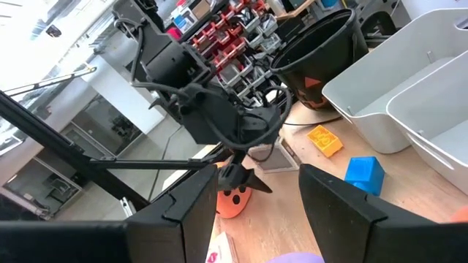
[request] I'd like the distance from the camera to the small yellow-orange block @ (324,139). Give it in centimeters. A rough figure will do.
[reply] roughly 40 cm
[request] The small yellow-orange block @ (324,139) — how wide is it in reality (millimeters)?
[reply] roughly 34 mm
